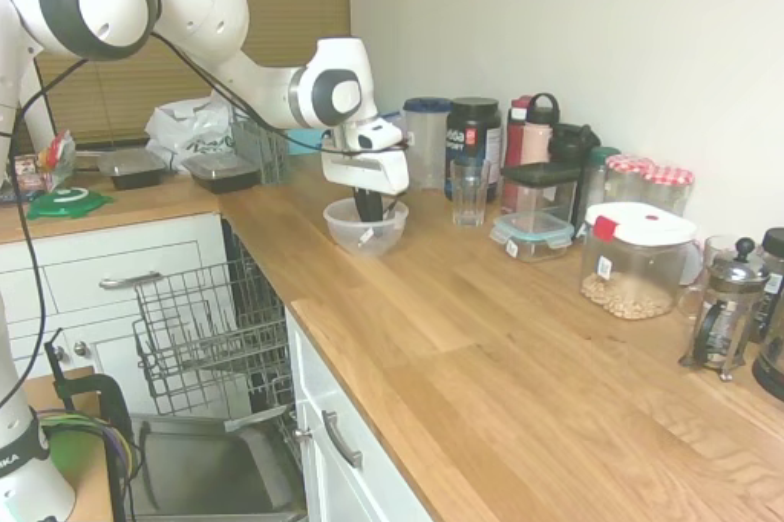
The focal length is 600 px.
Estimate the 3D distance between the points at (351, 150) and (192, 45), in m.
0.356
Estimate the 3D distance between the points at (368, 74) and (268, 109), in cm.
17.6
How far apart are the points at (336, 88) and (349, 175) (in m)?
0.205
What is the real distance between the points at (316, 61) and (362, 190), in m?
0.249
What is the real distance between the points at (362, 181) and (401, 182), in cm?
8.9
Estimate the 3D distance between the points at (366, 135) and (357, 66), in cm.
10.8
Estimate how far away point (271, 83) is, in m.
0.936
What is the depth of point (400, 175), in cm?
102.1
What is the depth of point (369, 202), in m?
1.102
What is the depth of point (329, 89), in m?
0.902
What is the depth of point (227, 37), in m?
0.735
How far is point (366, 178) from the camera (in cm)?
106.3
